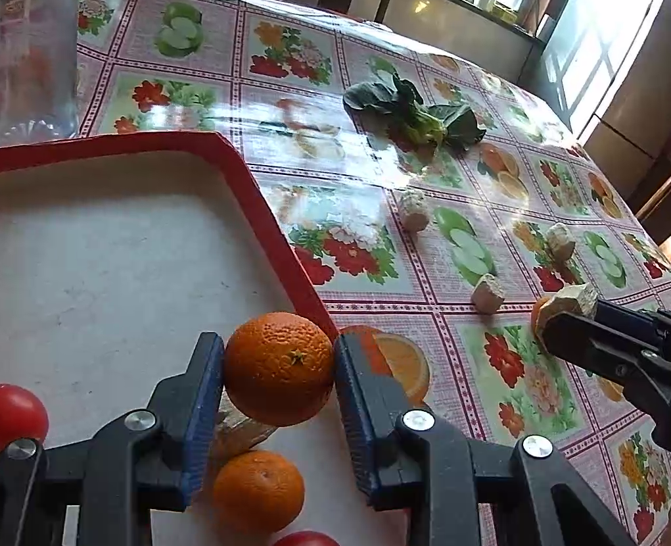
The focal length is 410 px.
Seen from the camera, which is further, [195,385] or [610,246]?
[610,246]

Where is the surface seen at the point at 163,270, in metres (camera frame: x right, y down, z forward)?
(-0.093, -0.001, 0.207)

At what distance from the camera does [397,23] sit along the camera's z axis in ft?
4.71

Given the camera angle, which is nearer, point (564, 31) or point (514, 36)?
point (564, 31)

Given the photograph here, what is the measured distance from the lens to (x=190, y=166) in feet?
0.84

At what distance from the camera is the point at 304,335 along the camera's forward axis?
4.75 inches

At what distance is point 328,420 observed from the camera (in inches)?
7.50

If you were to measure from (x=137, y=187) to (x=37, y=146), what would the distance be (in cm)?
7.2

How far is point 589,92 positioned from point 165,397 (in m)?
1.80

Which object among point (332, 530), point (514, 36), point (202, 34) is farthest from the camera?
point (514, 36)

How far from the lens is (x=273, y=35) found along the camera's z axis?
393 millimetres

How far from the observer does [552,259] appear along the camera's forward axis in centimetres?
37.8

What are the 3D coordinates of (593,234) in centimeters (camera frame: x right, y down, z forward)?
(34.0, -4.1, 44.9)

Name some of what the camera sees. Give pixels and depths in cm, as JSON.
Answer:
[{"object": "orange", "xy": [278, 368], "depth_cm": 11.2}, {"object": "red-rimmed tray", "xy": [87, 147], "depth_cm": 21.1}]

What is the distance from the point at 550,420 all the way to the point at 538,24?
1978 mm

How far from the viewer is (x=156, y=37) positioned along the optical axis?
32.5 cm

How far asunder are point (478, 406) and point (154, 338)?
0.622 ft

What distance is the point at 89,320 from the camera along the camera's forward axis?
0.17m
